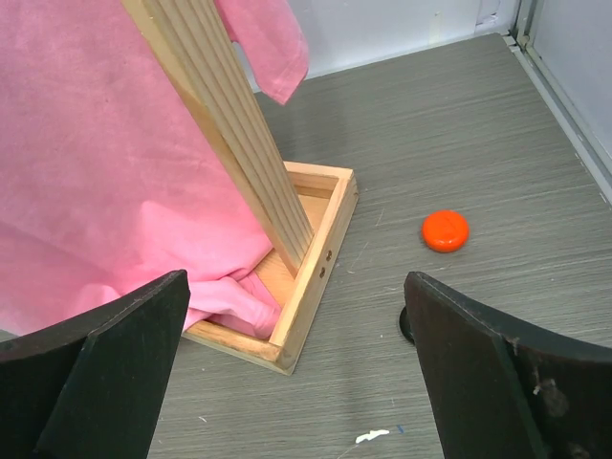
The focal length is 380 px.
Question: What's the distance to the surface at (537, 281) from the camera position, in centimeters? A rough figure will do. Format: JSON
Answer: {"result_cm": 37}

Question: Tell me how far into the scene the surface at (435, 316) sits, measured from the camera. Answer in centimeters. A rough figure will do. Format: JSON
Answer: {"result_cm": 12}

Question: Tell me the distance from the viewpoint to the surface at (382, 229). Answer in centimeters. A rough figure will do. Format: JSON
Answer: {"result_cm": 45}

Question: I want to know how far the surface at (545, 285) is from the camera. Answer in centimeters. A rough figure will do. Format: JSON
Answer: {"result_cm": 37}

